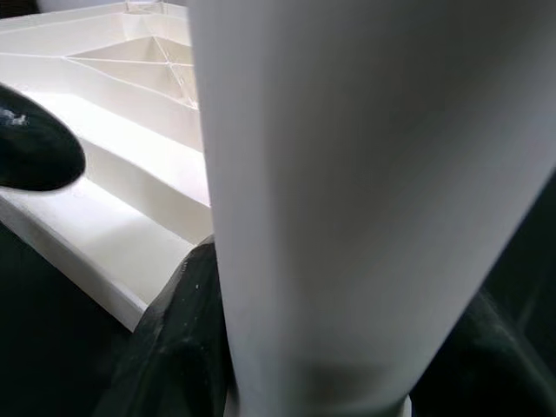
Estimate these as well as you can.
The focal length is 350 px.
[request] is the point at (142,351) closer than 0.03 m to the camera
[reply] No.
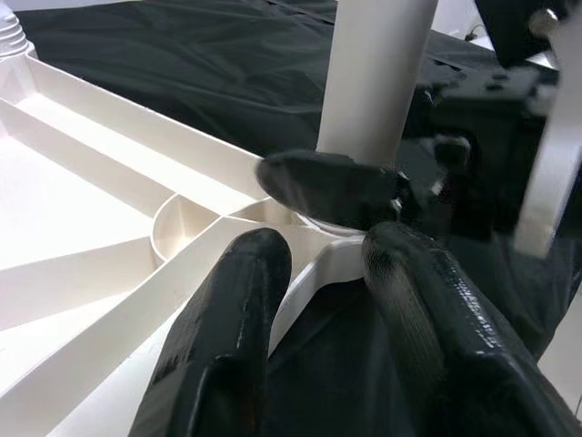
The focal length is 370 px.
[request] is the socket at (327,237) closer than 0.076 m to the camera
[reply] No.
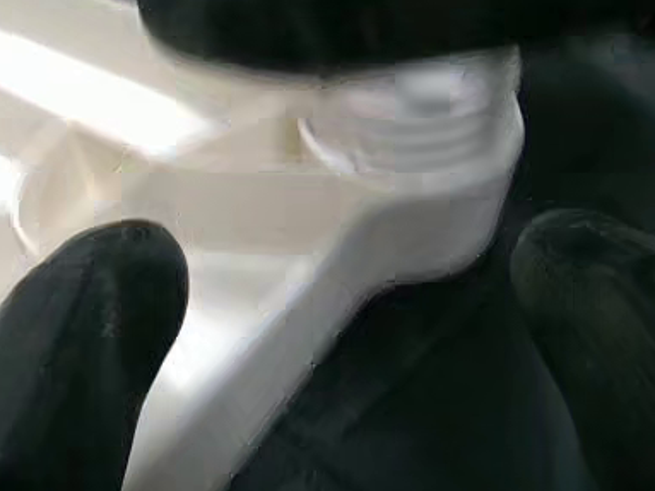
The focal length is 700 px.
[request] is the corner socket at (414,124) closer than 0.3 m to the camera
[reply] Yes.
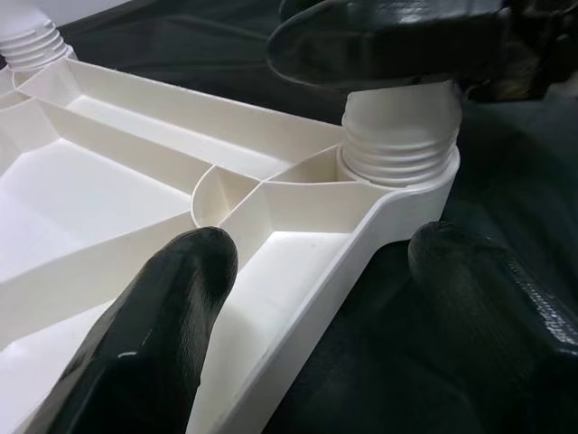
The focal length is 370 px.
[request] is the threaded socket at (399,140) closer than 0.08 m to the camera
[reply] No.
